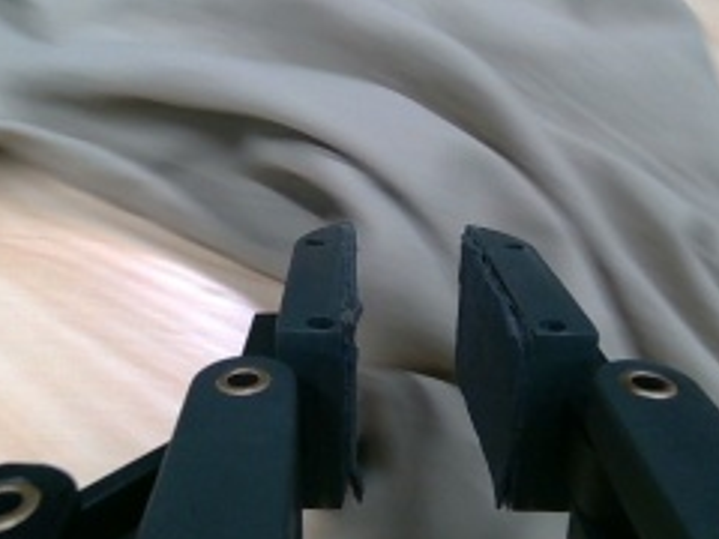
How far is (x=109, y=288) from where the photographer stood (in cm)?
19.1

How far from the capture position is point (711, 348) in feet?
0.64

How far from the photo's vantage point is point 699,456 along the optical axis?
62mm

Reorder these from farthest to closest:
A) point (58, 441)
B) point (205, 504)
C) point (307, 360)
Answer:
point (58, 441) → point (307, 360) → point (205, 504)

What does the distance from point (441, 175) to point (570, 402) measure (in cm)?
12.8

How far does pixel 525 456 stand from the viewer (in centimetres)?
8.2

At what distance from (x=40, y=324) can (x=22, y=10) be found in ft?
0.44

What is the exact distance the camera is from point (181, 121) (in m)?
0.21

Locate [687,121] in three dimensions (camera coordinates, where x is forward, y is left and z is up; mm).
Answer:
(238, -120, 55)

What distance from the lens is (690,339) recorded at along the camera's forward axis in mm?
188

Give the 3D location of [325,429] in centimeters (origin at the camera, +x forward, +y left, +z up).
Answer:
(8.1, 0.4, -2.0)

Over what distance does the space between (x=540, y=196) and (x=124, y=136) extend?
0.438 ft

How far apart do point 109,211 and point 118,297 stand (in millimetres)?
33

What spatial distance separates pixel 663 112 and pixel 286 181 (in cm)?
14.3

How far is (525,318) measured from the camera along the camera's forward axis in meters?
0.08

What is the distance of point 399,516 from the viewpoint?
0.16m

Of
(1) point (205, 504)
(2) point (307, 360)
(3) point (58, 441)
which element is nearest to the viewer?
(1) point (205, 504)

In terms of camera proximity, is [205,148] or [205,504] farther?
[205,148]

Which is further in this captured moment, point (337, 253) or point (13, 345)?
point (13, 345)

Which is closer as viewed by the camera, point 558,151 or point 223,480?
point 223,480

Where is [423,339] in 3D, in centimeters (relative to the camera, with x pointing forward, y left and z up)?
(17.8, -1.8, -1.9)

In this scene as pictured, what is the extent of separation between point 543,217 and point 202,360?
0.11 metres

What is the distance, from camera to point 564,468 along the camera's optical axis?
82 millimetres
